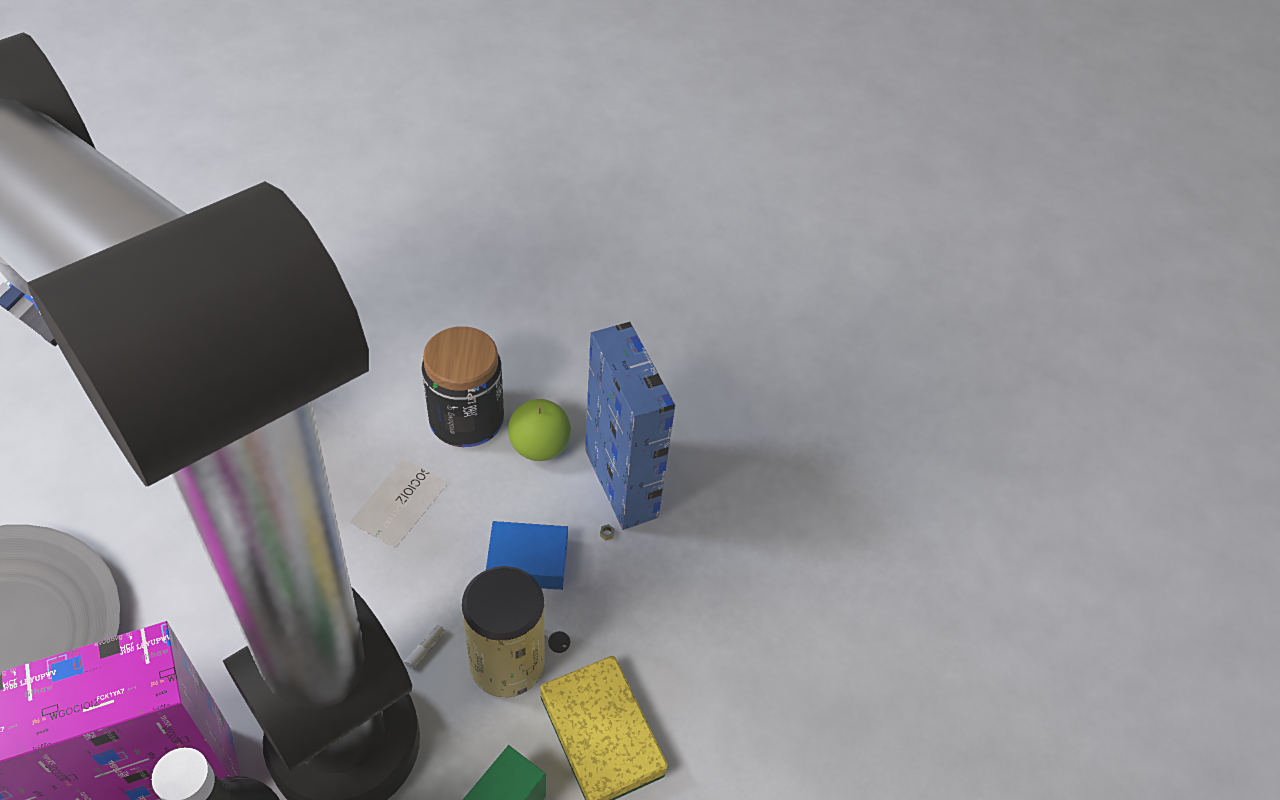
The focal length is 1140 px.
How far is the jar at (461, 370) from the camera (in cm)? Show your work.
True size ≈ 12.1 cm
Edges: (459, 326), (465, 446)
Size in pixels = √((465 − 459)² + (446 − 326)²) = 120 px
Distance = focal length × true size ÷ size in pixels = 1140 × 12.1 ÷ 120 = 115.0 cm
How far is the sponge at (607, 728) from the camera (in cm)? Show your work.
True size ≈ 7.2 cm
Edges: (563, 748), (642, 714)
Size in pixels = √((642 − 563)² + (748 − 714)²) = 86 px
Distance = focal length × true size ÷ size in pixels = 1140 × 7.2 ÷ 86 = 95.4 cm
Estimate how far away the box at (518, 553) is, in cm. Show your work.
True size ≈ 7.1 cm
Edges: (488, 551), (565, 558)
Size in pixels = √((565 − 488)² + (558 − 551)²) = 77 px
Distance = focal length × true size ÷ size in pixels = 1140 × 7.1 ÷ 77 = 105.1 cm
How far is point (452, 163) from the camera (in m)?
1.400
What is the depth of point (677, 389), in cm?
121.1
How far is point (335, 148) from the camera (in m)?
1.403
